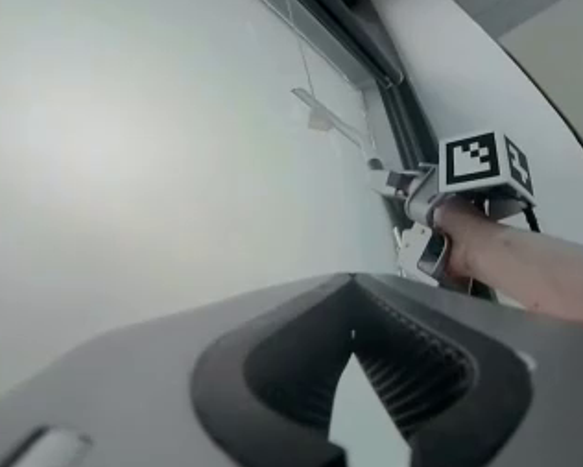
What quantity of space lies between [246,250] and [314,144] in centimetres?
20.3

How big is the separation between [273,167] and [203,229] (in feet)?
0.388

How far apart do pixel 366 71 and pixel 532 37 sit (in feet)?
1.337

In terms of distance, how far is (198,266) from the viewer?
214 mm

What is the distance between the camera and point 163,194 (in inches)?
8.25

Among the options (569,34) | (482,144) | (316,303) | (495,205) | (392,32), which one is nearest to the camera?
(316,303)

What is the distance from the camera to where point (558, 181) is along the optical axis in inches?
12.78

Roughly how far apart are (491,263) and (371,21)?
93.0cm

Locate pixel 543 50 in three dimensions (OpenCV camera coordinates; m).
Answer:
(0.523, -0.353, 0.343)

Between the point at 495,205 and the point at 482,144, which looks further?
the point at 495,205

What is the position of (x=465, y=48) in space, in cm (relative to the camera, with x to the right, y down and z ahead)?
(42.1, -43.6, 48.7)

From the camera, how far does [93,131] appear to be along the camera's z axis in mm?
178

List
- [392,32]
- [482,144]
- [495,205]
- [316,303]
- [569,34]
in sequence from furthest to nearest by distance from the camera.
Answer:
[392,32]
[569,34]
[495,205]
[482,144]
[316,303]

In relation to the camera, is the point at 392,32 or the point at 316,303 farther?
the point at 392,32

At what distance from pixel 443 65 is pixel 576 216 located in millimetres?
479

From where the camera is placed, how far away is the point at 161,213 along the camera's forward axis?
20.5 centimetres

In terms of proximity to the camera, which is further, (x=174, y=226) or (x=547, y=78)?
(x=547, y=78)

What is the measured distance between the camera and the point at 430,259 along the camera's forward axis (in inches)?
9.94

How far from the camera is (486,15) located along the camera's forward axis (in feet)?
3.559

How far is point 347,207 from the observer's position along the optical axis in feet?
1.290

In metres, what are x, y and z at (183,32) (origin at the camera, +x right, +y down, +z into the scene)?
(-0.134, -0.214, 0.259)

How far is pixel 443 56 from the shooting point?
0.538 metres

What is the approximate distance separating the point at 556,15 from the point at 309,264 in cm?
74.3
